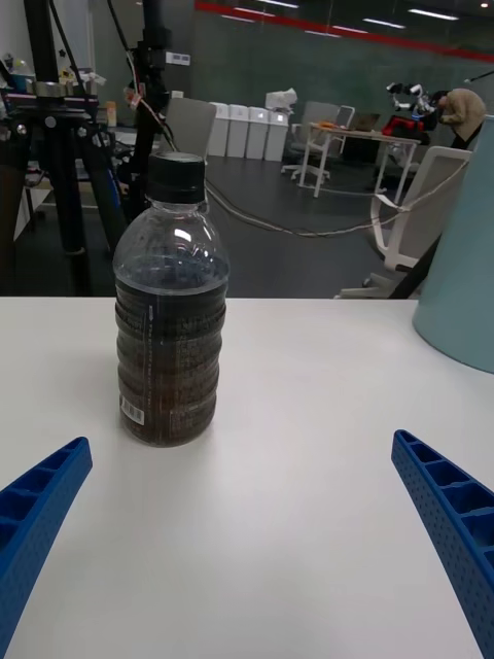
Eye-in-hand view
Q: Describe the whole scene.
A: A clear plastic bottle with a black cap and dark contents stands on a white table, with a pale blue-green container at the right edge and two blue gripper fingers in front. Behind the table is a room with a dark floor, office chairs, a small table, white bins and black stands with cables.
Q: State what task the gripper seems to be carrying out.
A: Possibly reaching to pick up a bottle
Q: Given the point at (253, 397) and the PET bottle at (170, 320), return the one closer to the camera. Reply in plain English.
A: I'd say the PET bottle at (170, 320).
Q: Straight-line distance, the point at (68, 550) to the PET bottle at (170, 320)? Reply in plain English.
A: Roughly 131 millimetres.
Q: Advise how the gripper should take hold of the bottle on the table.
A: Grip gently around its middle, keeping upright
